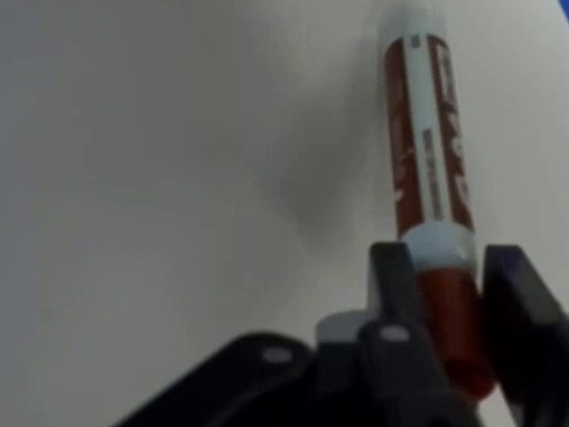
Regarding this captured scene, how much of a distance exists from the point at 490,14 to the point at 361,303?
10.5cm

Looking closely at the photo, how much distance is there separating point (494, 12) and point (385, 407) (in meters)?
0.186

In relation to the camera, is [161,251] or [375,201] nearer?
[161,251]

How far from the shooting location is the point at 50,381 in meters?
0.181

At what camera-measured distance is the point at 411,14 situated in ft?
0.770

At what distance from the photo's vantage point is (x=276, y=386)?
112mm

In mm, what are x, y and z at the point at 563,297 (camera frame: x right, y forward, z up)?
(83, 244, -25)

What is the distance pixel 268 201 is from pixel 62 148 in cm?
5.3

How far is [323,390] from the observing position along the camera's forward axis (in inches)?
4.75

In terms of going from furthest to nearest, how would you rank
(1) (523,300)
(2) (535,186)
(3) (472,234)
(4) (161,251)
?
(2) (535,186), (4) (161,251), (3) (472,234), (1) (523,300)

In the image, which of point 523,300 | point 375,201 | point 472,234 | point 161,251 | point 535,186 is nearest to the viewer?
point 523,300

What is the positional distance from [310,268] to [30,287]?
0.229ft

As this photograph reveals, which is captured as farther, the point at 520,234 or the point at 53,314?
the point at 520,234

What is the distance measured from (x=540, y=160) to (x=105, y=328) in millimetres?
142

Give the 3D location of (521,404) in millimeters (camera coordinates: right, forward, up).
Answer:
(40, 138, -32)

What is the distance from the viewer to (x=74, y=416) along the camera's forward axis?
0.182 metres

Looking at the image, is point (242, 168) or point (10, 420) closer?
point (10, 420)

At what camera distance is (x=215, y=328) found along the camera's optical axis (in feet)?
0.653

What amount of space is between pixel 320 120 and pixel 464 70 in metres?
0.054

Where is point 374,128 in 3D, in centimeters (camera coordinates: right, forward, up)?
(2.5, 23.0, 2.4)

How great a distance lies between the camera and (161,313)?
0.638 feet

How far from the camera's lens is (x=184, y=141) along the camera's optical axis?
0.206 meters

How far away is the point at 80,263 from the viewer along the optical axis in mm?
189
